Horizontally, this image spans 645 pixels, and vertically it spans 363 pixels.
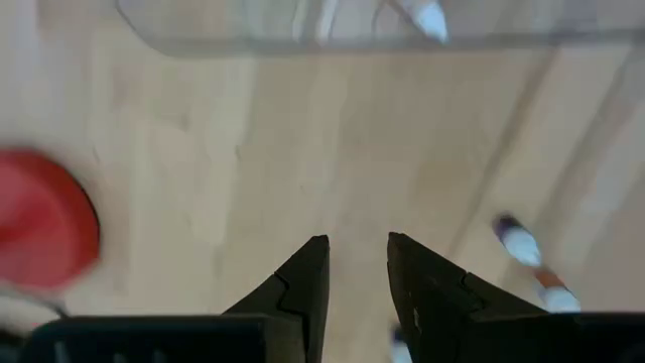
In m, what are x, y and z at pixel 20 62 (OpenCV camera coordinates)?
(-0.264, -0.106, 0.281)

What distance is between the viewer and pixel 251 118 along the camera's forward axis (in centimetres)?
26.0

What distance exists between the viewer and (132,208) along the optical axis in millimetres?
307

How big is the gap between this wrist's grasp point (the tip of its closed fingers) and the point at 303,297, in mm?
48

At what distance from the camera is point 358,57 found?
23.2cm

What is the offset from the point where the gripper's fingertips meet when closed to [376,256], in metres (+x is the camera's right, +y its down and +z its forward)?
(0.033, 0.042, 0.167)

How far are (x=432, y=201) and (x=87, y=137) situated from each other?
0.307 metres

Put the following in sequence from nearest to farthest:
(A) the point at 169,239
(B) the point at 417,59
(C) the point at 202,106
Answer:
(B) the point at 417,59 → (C) the point at 202,106 → (A) the point at 169,239

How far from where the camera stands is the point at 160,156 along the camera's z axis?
285 mm

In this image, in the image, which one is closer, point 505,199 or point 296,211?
point 505,199

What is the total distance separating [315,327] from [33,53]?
351mm

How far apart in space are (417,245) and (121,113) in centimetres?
28.6

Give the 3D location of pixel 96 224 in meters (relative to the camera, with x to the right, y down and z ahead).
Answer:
(-0.219, 0.038, 0.310)

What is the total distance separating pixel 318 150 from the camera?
25.8cm

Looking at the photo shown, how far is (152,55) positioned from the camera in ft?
0.850

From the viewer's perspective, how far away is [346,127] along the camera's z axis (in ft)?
0.815

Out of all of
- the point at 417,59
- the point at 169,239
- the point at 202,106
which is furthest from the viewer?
the point at 169,239

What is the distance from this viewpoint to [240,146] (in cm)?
26.9

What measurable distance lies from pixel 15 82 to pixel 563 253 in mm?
481

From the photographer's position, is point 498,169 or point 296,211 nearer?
point 498,169

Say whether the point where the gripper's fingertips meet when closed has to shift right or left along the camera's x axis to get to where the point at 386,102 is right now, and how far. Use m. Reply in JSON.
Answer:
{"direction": "right", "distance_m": 0.034}

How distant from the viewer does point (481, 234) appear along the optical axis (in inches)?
9.99

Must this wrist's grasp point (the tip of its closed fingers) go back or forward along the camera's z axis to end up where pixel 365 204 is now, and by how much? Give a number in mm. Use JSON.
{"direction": "forward", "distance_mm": 154}

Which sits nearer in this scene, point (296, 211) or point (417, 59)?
point (417, 59)

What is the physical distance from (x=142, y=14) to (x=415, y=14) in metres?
0.206

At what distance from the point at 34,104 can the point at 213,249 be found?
0.677 ft

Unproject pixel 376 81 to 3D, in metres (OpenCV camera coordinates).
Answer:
(0.037, -0.074, 0.234)
